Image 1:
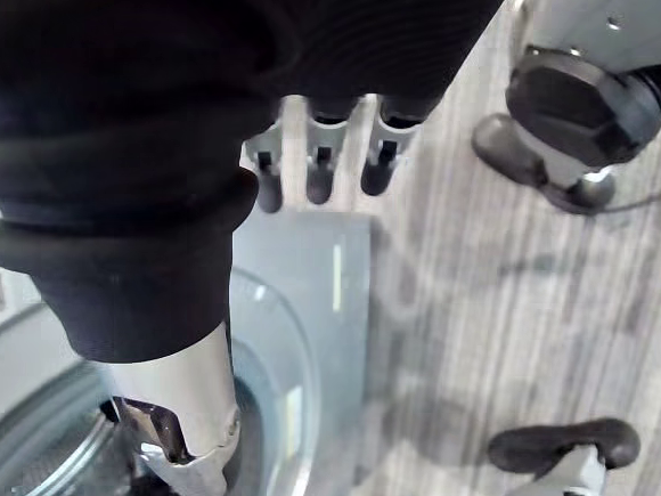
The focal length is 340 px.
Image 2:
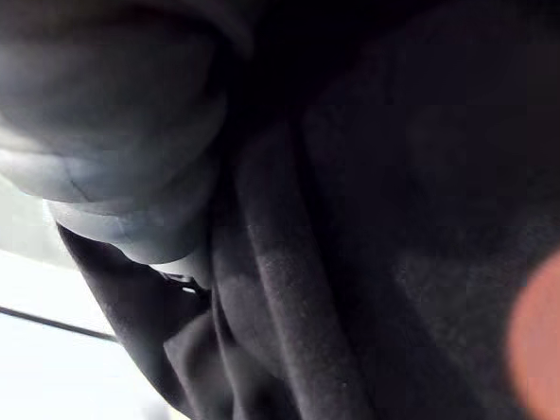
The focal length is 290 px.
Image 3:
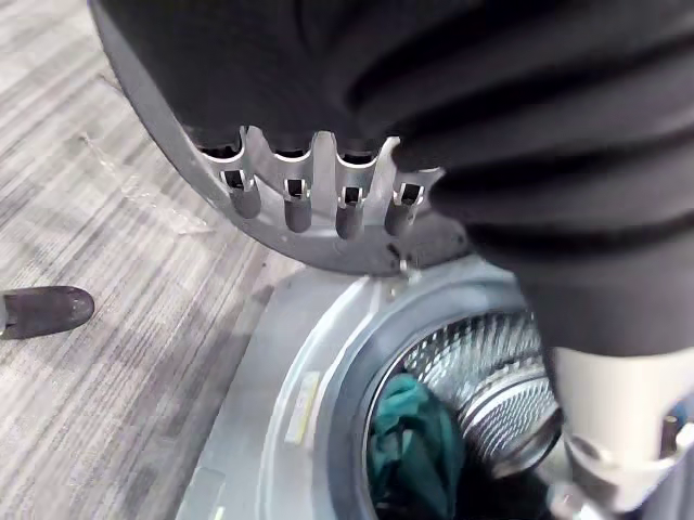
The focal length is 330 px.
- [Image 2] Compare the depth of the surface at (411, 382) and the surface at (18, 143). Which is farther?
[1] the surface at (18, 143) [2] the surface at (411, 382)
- 2
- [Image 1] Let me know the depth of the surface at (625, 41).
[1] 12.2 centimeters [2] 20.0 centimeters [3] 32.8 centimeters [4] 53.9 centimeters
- 2
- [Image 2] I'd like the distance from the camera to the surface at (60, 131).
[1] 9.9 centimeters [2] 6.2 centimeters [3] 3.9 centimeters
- 2
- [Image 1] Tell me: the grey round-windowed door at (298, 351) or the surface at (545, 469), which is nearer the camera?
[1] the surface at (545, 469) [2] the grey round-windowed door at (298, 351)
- 2
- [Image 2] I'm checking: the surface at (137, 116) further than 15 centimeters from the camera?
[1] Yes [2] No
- 2
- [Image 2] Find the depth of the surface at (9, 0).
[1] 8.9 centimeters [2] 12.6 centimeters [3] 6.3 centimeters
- 3
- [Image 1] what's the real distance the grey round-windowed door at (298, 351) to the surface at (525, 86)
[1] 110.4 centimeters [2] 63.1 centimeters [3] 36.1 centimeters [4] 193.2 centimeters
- 3
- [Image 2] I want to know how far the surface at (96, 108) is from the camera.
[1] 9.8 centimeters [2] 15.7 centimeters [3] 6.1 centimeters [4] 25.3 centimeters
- 3
